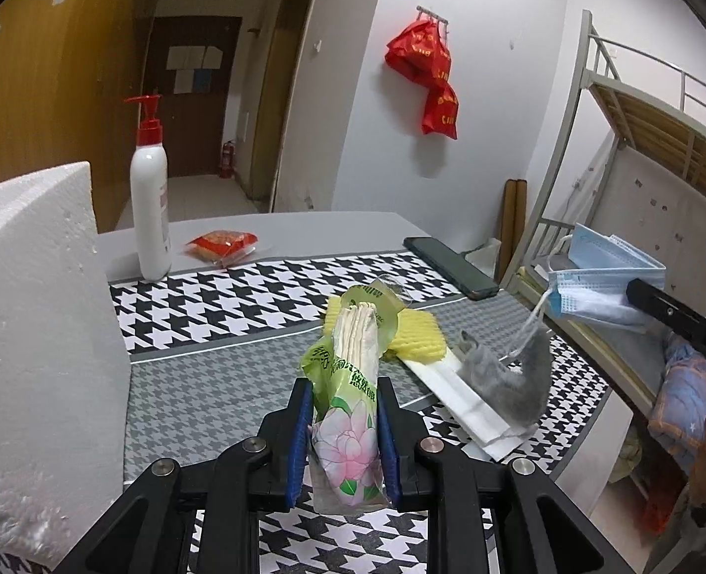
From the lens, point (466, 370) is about 25 centimeters away.
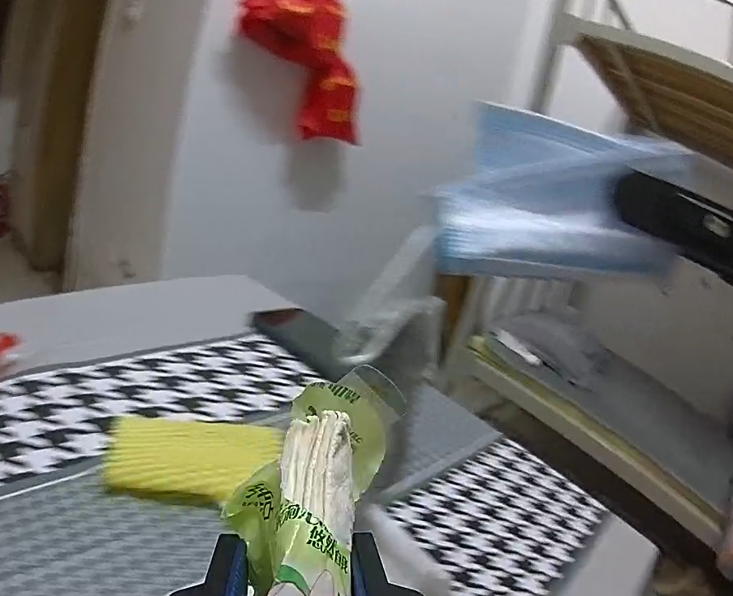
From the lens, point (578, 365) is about 150 centimeters away.
